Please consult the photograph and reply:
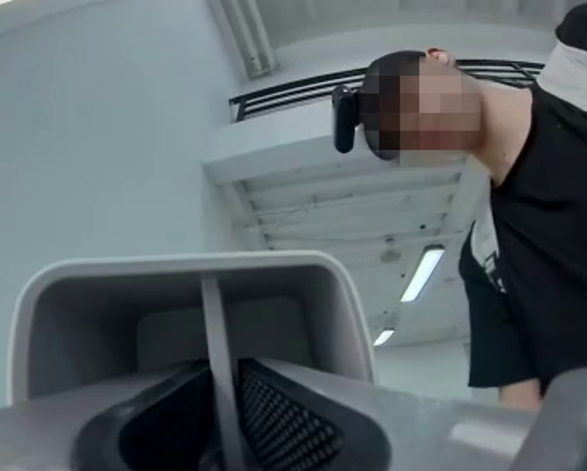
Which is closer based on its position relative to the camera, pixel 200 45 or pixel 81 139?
pixel 81 139

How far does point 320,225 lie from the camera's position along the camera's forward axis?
2273 millimetres

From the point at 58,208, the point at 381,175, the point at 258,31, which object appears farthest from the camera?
the point at 258,31

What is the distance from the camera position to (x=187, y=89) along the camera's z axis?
1322 mm

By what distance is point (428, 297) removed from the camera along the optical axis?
10.690 feet

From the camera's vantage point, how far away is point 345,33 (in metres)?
2.652

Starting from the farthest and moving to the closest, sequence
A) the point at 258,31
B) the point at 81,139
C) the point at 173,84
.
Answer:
the point at 258,31, the point at 173,84, the point at 81,139

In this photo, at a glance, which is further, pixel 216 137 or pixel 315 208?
pixel 315 208

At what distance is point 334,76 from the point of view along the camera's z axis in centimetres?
214.8

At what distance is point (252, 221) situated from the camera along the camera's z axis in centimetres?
199.7

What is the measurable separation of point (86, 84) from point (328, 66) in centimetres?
281.9

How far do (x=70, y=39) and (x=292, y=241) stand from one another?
2.231 metres

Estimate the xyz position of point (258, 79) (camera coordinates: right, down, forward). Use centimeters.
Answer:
(-34.6, -200.4, 282.7)

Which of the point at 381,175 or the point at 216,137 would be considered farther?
the point at 381,175

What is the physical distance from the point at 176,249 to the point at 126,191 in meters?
0.382

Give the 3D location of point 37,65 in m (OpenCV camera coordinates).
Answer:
(-0.689, -0.520, 0.362)

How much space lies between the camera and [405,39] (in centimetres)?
263.1

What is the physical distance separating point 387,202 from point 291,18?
8.189 ft

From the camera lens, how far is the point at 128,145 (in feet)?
2.514

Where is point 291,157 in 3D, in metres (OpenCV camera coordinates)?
(-0.002, -0.475, 1.472)

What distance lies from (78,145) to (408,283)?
10.042 ft

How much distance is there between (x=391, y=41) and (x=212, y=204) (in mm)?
3077

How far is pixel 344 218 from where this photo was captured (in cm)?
220.6
